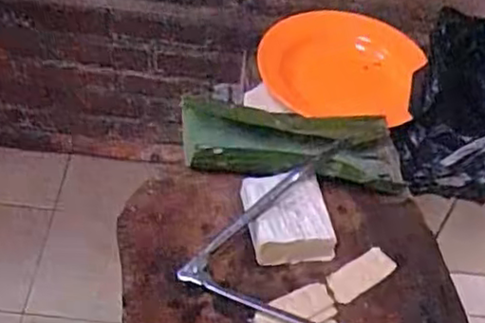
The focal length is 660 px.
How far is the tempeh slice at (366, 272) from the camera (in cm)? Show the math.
Endpoints: (332, 295), (389, 256)
Physical span ≈ 6.5 cm
Span in the image = √((389 − 332)² + (295 − 256)²) = 69 px
Depth = focal length × physical span ÷ span in the image = 660 × 6.5 ÷ 69 = 62.2 cm
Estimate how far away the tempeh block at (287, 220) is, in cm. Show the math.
Endpoints: (248, 228), (334, 228)
Physical span ≈ 8.2 cm
Span in the image = 334 − 248 = 86 px
Depth = focal length × physical span ÷ span in the image = 660 × 8.2 ÷ 86 = 62.9 cm
